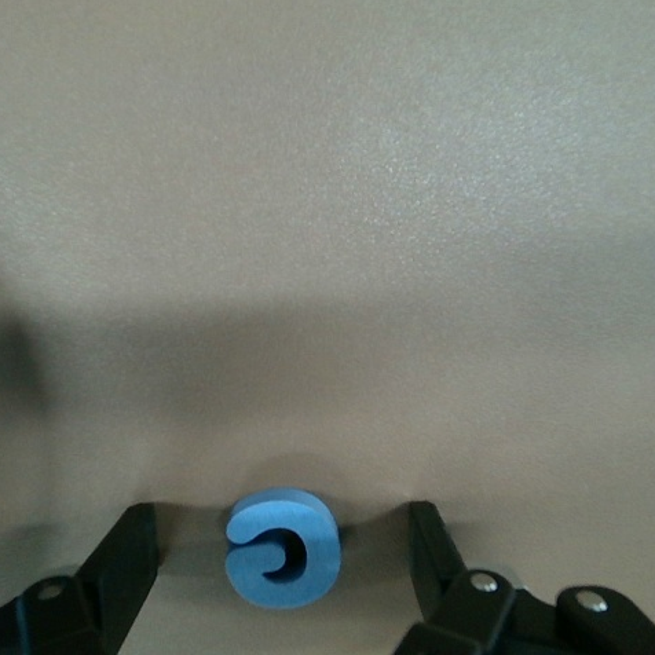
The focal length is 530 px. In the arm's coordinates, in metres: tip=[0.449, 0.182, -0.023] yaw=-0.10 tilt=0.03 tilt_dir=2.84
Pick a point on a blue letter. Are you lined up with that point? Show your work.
Blue letter: pixel (282, 548)
Going straight down, the gripper lands at: (281, 520)
Offset right in the picture ~ 0.002 m
Offset up in the picture ~ 0.002 m
Picture right, in the arm's axes = (cos(yaw), sin(yaw)) = (cos(-0.10), sin(-0.10)) = (0.995, -0.100)
Picture up, in the arm's axes = (-sin(yaw), cos(yaw)) = (0.100, 0.995)
Move = offset right * picture right + offset up * picture up = 0.002 * (0.995, -0.100) + 0.002 * (0.100, 0.995) = (0.002, 0.002) m
Goal = tip + move = (0.449, 0.182) + (0.002, 0.002) = (0.451, 0.184) m
Length of the move = sqrt(0.002**2 + 0.002**2) = 0.003 m
Lined up (within 0.02 m)? 0.003 < 0.02, so yes
